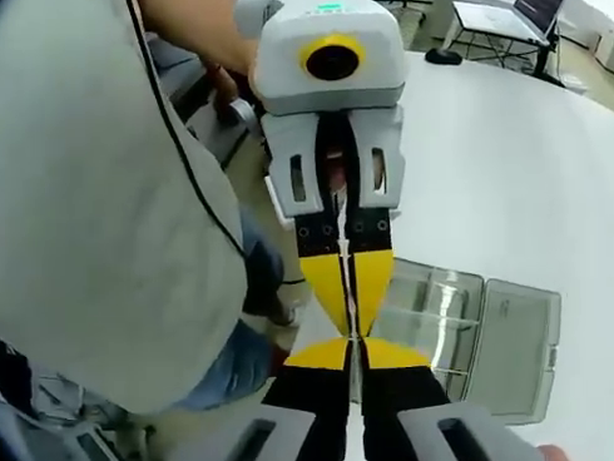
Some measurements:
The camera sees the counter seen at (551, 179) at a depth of 30.0 cm.
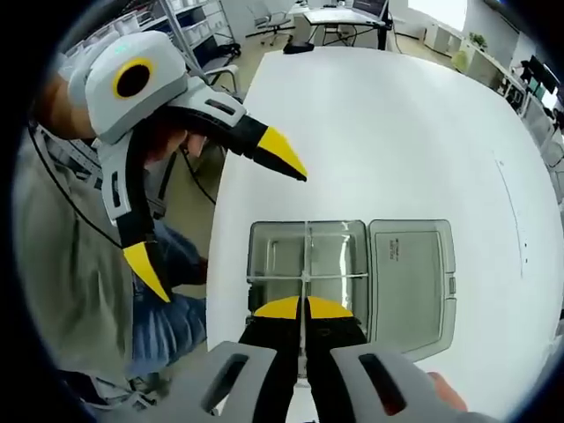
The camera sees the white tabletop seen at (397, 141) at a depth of 26.0 cm.
